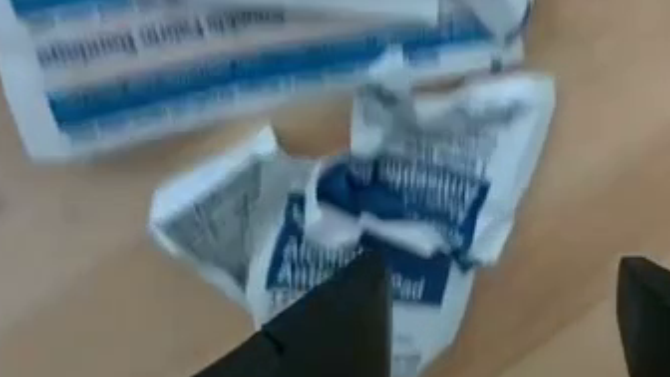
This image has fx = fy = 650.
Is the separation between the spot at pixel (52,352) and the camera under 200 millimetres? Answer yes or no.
yes

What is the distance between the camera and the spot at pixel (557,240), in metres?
0.140 metres

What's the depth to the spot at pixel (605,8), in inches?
4.7 inches

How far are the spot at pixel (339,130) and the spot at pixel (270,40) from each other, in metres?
0.021 metres

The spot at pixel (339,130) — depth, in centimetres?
12.6 centimetres

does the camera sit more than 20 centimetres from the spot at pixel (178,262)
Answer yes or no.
no

